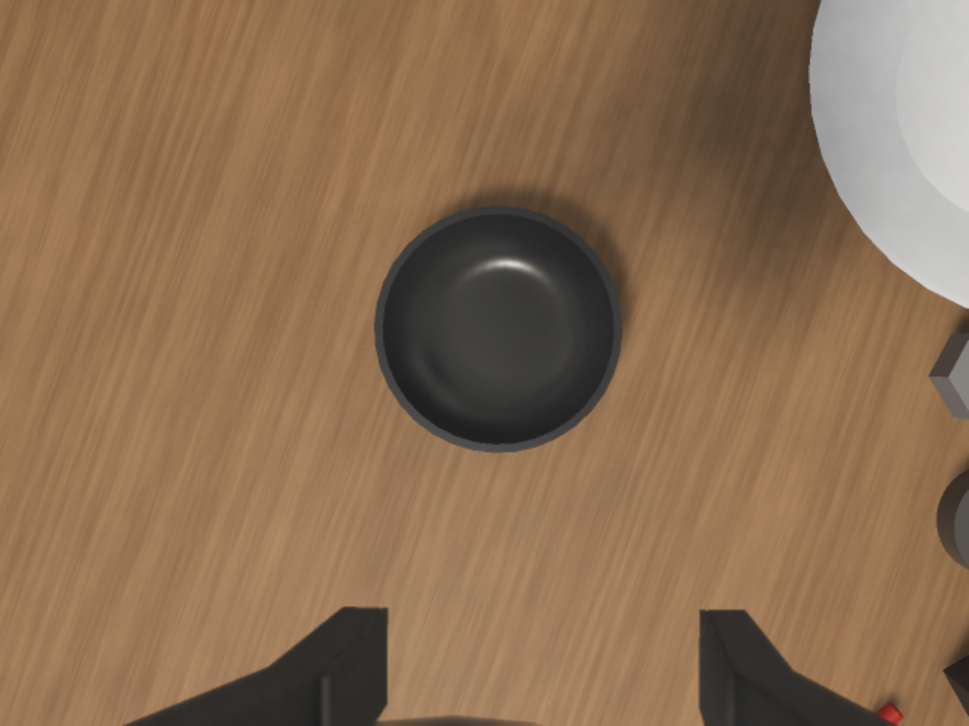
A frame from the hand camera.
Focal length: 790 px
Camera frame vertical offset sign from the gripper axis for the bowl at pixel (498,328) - Up.
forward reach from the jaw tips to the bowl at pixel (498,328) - 0.141 metres.
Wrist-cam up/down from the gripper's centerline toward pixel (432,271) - Up.
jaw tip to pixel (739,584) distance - 0.164 metres.
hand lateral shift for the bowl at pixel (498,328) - Left: 0.026 metres.
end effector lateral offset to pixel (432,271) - Left: 0.050 metres.
